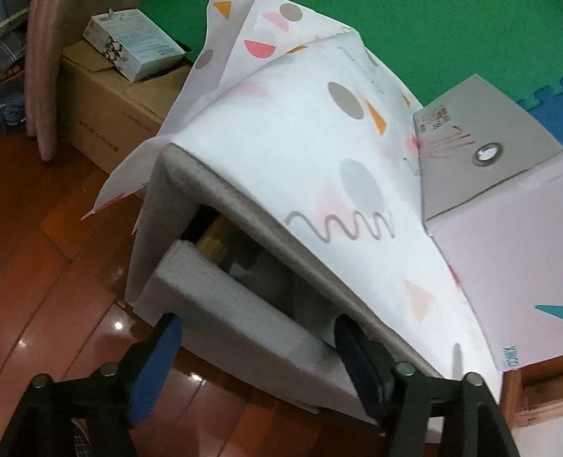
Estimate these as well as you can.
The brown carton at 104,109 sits 33.0 centimetres from the camera.
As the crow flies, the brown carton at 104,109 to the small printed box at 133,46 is 12.6 centimetres.
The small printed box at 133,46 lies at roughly 31.3 centimetres from the camera.
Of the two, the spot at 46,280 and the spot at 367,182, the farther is the spot at 46,280.
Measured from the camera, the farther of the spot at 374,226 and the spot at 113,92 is the spot at 113,92.
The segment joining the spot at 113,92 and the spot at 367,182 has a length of 39.4 centimetres.
